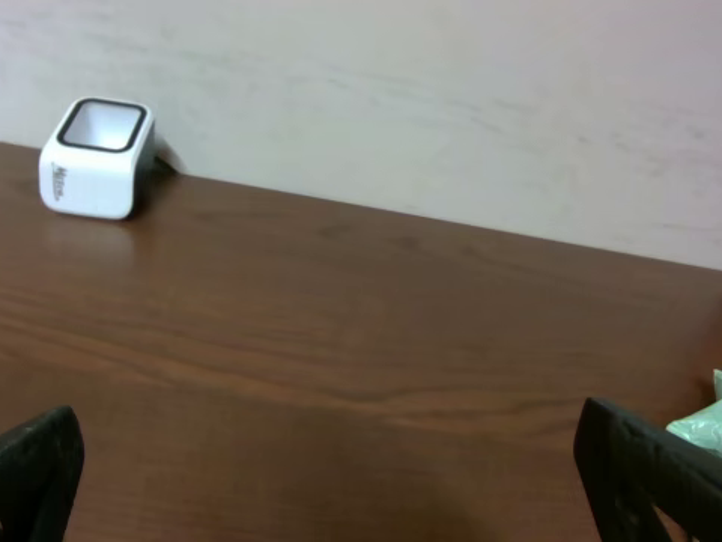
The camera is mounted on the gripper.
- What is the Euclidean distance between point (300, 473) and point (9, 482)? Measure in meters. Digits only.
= 0.227
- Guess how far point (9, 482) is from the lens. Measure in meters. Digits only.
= 0.068
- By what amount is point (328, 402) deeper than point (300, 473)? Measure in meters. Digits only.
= 0.050
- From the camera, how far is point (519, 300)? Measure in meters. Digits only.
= 0.494
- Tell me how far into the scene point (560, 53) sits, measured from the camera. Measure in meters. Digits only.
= 0.530
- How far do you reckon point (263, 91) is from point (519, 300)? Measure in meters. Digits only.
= 0.354
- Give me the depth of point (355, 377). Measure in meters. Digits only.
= 0.355
